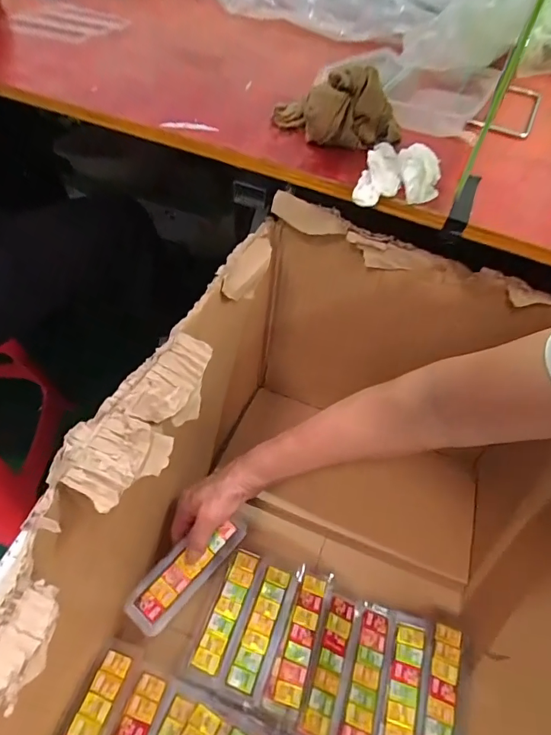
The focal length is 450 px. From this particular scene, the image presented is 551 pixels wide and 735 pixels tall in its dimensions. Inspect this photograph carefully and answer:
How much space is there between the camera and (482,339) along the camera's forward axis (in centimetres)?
49.4

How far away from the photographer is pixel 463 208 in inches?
18.13

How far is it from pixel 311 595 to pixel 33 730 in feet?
0.915

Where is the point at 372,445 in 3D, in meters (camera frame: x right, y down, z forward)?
(0.087, 0.070, 0.405)

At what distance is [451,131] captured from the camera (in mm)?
495

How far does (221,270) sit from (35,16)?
0.549 meters

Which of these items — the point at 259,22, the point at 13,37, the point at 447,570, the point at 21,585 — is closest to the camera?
the point at 21,585

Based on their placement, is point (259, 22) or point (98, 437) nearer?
point (98, 437)

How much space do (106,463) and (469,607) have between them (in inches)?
17.61

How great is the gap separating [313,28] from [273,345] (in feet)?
1.634

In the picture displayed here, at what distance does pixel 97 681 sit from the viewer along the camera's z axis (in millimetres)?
418

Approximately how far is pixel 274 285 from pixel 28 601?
1.265ft

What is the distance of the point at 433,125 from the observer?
1.586 ft

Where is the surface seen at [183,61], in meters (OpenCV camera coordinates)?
(-0.121, -0.400, 0.587)

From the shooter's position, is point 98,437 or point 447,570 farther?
point 447,570

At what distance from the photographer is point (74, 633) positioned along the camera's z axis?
1.399 feet

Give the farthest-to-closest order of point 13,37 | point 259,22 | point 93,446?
point 259,22
point 13,37
point 93,446

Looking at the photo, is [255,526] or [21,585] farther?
[255,526]

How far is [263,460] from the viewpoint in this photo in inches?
17.86

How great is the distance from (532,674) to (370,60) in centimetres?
65.3

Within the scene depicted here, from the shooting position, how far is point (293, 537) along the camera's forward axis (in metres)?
0.575

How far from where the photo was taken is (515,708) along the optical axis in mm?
365

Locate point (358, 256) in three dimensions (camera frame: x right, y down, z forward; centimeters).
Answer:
(8.5, -11.3, 45.8)
